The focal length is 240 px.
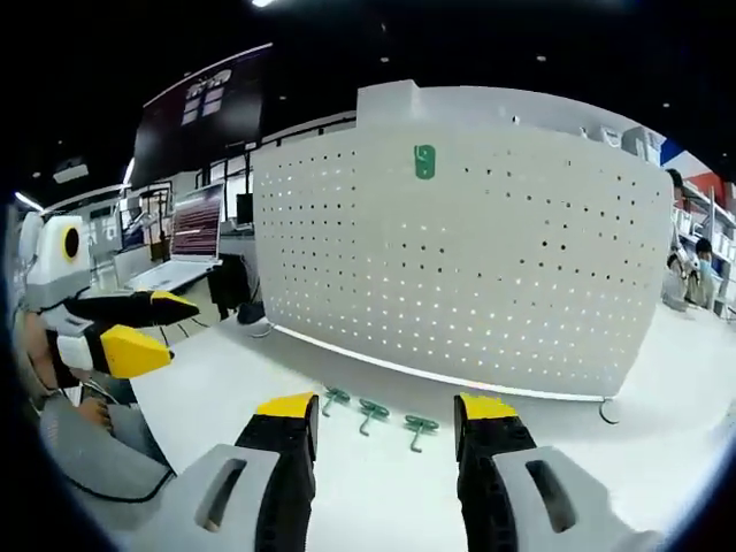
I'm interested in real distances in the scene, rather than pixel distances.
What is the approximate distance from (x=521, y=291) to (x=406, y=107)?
2.844 meters

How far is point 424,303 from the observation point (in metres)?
0.331

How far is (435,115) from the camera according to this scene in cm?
230.2

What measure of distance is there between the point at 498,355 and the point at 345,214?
0.299 meters

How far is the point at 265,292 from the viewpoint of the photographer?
1.575ft

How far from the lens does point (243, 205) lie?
238.7 centimetres

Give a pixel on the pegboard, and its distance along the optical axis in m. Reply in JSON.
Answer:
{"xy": [460, 266], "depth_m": 0.295}

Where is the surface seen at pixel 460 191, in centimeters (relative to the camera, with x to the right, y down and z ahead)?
(9.4, -11.0, 26.6)

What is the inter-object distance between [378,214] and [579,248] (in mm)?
266

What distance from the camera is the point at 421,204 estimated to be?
0.292 metres

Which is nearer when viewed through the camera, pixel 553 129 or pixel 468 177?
pixel 468 177

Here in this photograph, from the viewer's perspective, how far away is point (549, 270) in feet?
0.808

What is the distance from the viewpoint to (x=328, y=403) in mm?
303

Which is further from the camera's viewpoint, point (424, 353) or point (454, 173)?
point (424, 353)

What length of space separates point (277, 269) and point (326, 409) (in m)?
0.276

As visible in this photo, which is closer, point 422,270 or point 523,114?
point 422,270

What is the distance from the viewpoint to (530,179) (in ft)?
0.739

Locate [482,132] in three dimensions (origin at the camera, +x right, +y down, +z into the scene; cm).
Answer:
(11.9, -17.8, 23.0)
